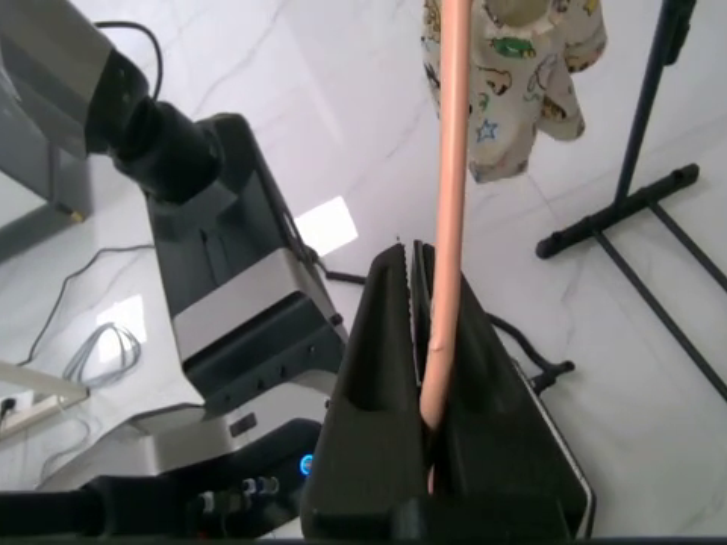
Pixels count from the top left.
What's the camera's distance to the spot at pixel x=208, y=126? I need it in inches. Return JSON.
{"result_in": 21.1}

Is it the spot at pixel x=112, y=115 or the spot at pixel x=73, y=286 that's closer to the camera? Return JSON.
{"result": "spot at pixel x=112, y=115"}

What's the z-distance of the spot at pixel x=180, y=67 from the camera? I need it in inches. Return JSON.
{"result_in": 76.9}

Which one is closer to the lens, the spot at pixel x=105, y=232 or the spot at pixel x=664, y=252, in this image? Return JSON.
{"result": "spot at pixel x=664, y=252"}

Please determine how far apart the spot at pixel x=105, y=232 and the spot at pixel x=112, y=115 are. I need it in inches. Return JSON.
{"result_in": 55.2}

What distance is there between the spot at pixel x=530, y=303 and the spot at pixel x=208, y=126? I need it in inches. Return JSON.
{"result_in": 33.0}

